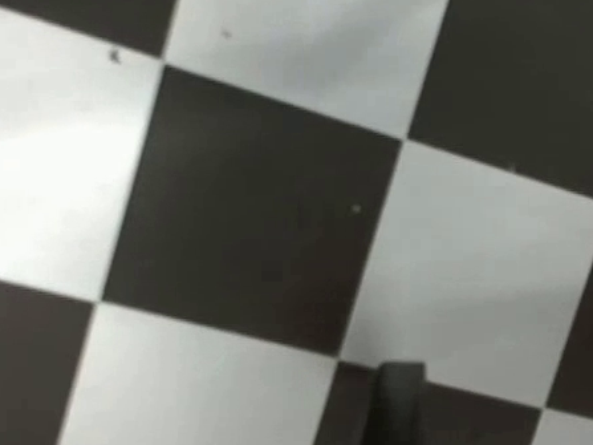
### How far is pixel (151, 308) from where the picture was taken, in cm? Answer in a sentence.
Along the camera's viewing axis, pixel (151, 308) is 16.7 cm out.

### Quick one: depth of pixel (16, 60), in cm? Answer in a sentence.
The z-distance from the camera to pixel (16, 60) is 16.1 cm.

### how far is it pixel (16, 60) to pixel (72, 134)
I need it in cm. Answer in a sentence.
A string stretched from pixel (16, 60) to pixel (72, 134) would measure 1.3 cm.

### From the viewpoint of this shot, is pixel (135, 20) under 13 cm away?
No

